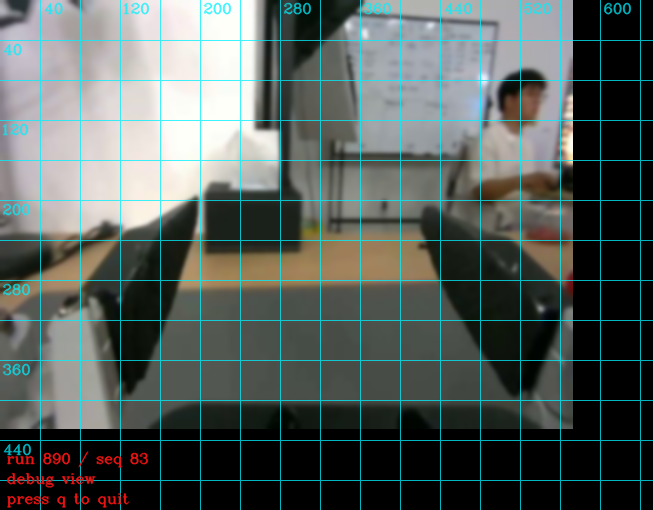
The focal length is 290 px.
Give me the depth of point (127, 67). About 63.7 cm.
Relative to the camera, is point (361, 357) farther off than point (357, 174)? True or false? False.
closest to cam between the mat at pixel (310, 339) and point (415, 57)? The mat at pixel (310, 339).
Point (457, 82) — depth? About 285.1 cm.
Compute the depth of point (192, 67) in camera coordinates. About 65.6 cm.
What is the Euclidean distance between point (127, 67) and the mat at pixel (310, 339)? About 59.3 cm.
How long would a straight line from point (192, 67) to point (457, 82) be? About 300.8 cm.
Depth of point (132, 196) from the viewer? About 68.2 cm.
